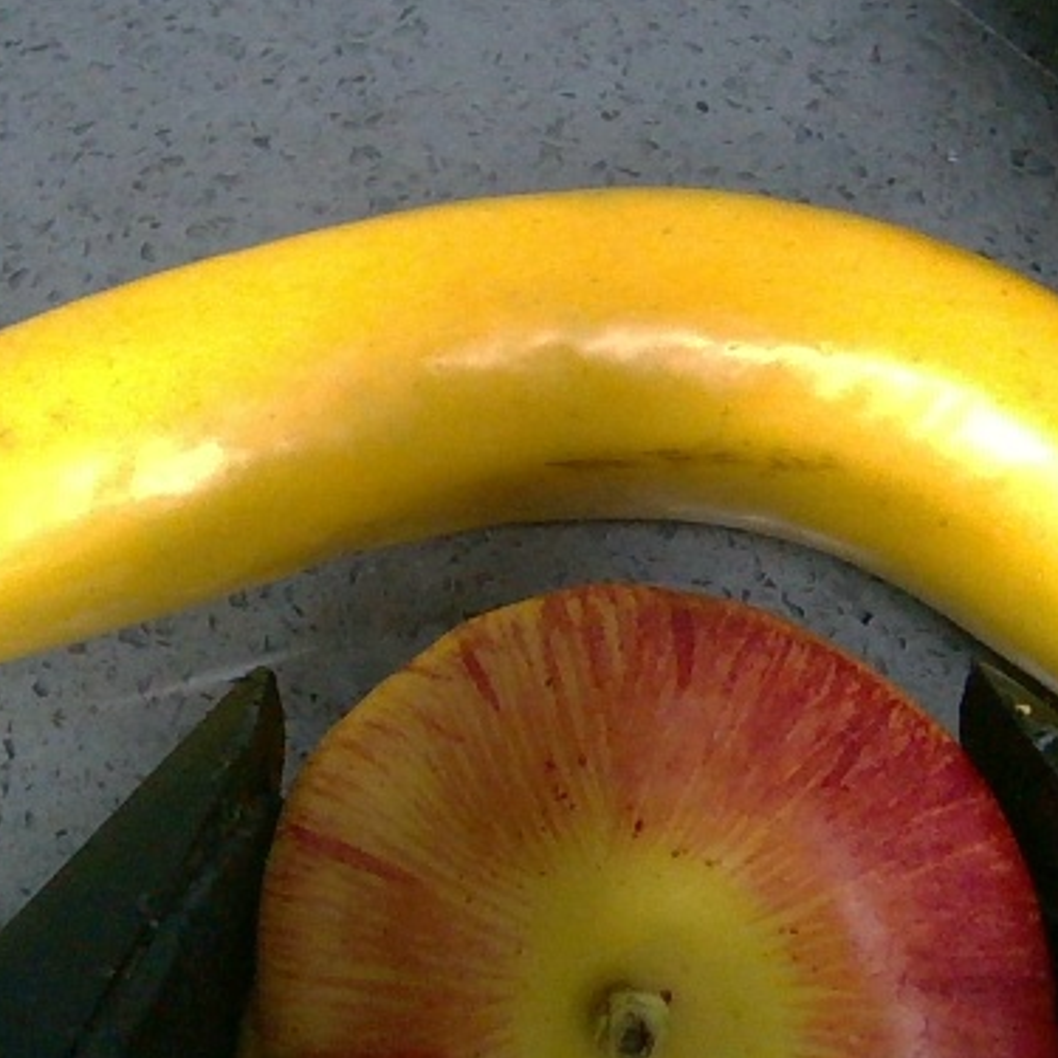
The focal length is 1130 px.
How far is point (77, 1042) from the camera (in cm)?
6.0
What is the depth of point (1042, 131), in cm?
18.2
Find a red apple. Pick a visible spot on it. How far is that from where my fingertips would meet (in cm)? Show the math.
Where the fingertips would meet: at (597, 691), depth: about 10.2 cm
Red apple: at (647, 878), depth: about 7.5 cm
Ahead = object depth - fingertip depth = 7.5 - 10.2 = -2.7 cm
Right of the fingertips: about 0.1 cm
Down from the fingertips: about 0.7 cm
Straight-line distance = sqrt(ahead^2 + right^2 + down^2) = sqrt((-2.7)^2 + 0.1^2 + 0.7^2) = 2.8 cm
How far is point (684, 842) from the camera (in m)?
0.076
